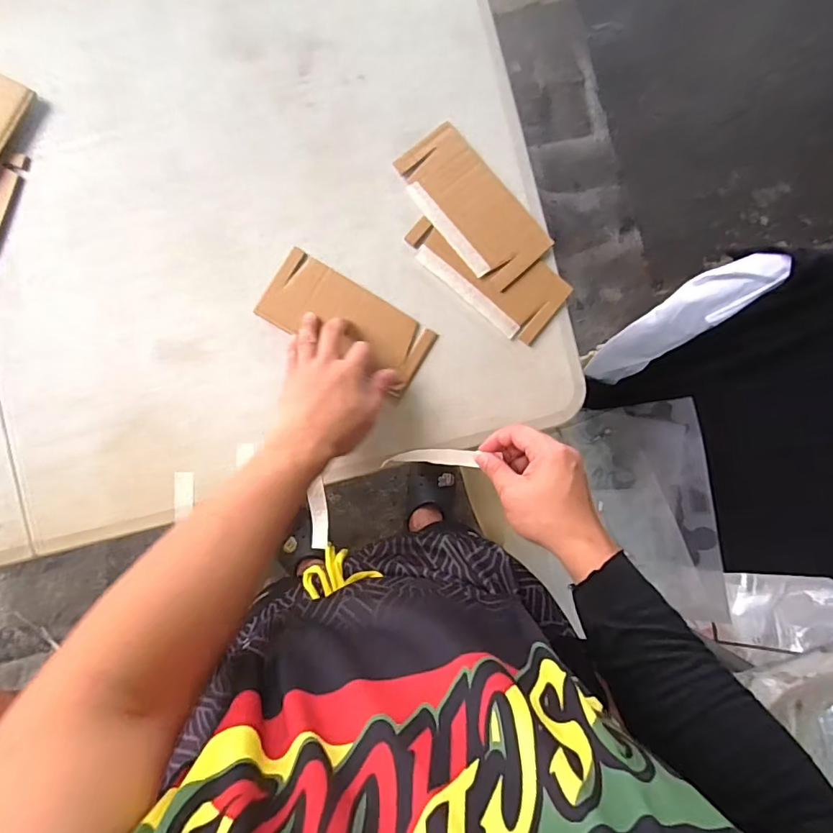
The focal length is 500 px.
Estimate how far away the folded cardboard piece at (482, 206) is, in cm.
54.7
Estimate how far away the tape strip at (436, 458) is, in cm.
51.1
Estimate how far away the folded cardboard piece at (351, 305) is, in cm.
54.1
